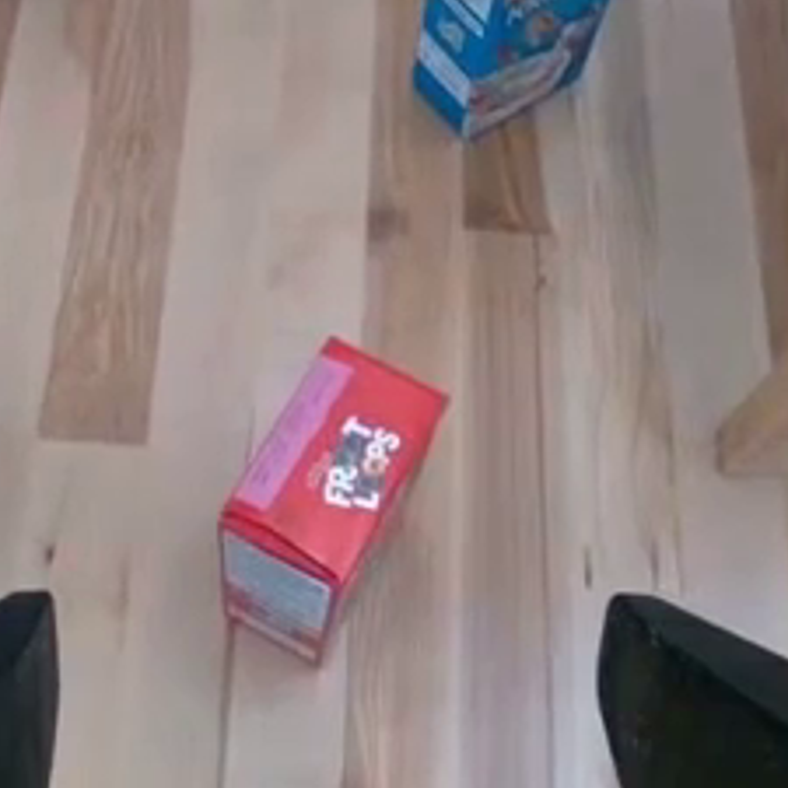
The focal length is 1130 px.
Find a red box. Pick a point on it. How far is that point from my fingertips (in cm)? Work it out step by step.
Where the fingertips would meet: at (338, 646), depth ≈ 10.9 cm
Red box: at (323, 492), depth ≈ 33.9 cm
Forward = object depth − fingertip depth = 33.9 − 10.9 = 23.0 cm
Right of the fingertips ≈ 1.8 cm
Down from the fingertips ≈ -0.7 cm
Straight-line distance = √(forward² + right² + down²) = √(23.0² + 1.8² + (-0.7)²) = 23.1 cm
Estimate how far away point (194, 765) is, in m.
0.426
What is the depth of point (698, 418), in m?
0.479
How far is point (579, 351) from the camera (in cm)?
49.3
